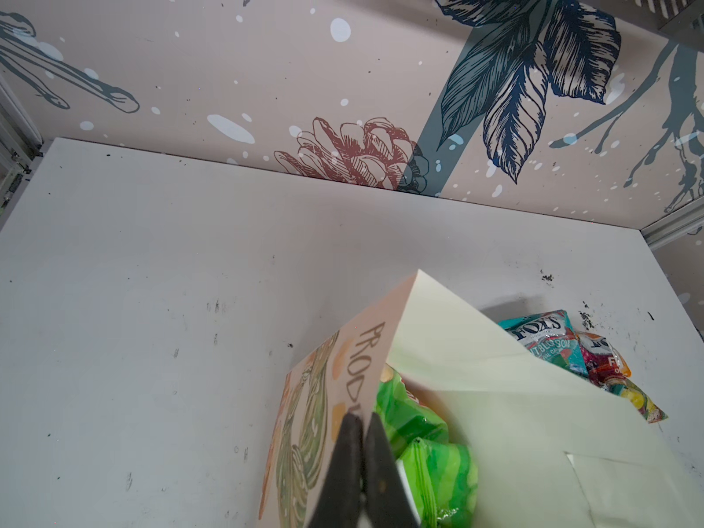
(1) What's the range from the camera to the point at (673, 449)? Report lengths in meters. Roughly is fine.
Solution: Approximately 0.44 m.
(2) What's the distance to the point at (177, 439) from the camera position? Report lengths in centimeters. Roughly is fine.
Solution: Approximately 30 cm.
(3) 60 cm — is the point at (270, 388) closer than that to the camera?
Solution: Yes.
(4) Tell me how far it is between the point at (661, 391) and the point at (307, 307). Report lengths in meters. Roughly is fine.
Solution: Approximately 0.59 m.
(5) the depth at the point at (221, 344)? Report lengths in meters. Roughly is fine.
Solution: Approximately 0.35 m.
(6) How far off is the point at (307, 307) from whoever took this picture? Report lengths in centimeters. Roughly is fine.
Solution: Approximately 39 cm.
